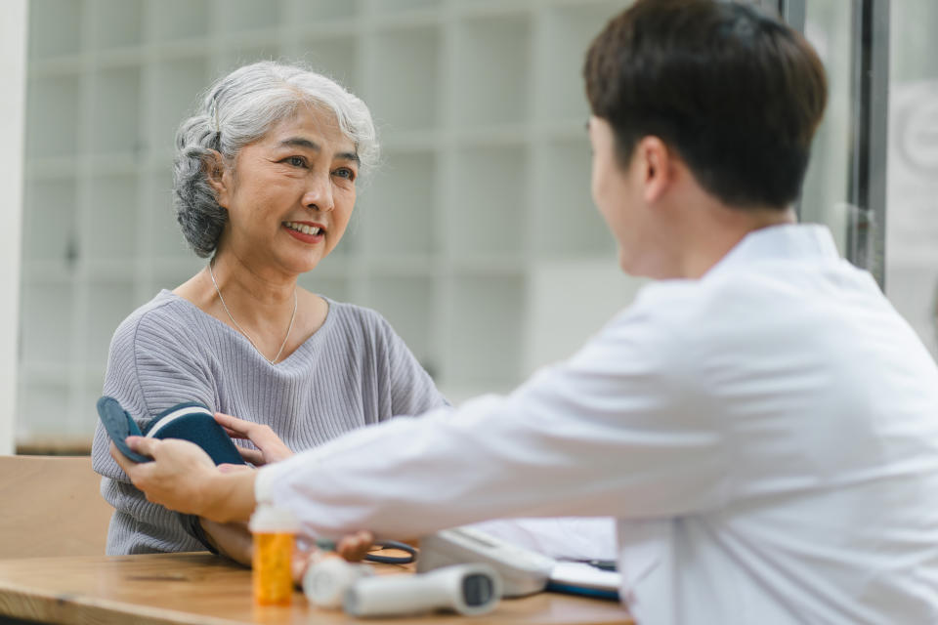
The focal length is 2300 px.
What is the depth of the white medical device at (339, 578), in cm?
180.0
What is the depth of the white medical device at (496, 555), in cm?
188.5
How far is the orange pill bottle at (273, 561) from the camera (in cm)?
183.7
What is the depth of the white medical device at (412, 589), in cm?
176.9
